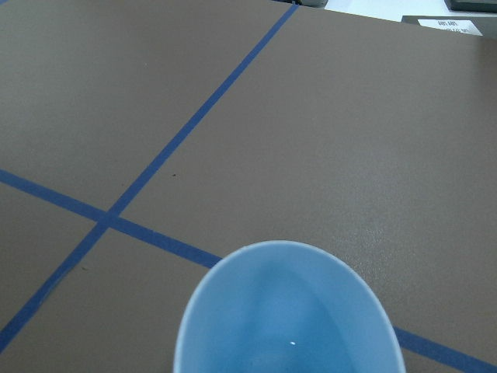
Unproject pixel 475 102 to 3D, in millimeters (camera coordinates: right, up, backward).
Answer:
(216, 79, -341)

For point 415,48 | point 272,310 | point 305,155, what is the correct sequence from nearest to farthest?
point 272,310 → point 305,155 → point 415,48

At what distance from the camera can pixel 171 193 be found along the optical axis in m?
0.273

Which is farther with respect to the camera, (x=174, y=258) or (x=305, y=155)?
(x=305, y=155)

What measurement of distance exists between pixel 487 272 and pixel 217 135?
0.223 meters

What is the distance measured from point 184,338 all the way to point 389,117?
27.6cm

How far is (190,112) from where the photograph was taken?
0.337 meters

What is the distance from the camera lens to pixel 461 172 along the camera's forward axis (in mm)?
283

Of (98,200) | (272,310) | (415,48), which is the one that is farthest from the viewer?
(415,48)

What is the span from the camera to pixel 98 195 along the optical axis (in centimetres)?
27.3

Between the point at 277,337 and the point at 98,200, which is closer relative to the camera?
the point at 277,337

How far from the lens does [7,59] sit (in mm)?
410

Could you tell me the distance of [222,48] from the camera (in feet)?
1.365

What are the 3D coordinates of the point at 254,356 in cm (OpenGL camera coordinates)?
(0.3, -8.6, -18.0)

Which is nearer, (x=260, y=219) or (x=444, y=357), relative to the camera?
(x=444, y=357)

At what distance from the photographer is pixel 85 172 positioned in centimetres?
29.0

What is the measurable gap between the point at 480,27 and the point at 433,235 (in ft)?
1.346

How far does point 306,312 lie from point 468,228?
0.504 feet

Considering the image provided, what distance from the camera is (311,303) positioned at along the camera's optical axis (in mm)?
160

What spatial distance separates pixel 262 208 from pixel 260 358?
109 millimetres

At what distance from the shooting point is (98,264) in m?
0.235

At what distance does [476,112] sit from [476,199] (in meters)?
0.112

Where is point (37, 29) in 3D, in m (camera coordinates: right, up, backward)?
(-0.272, 0.201, -0.461)
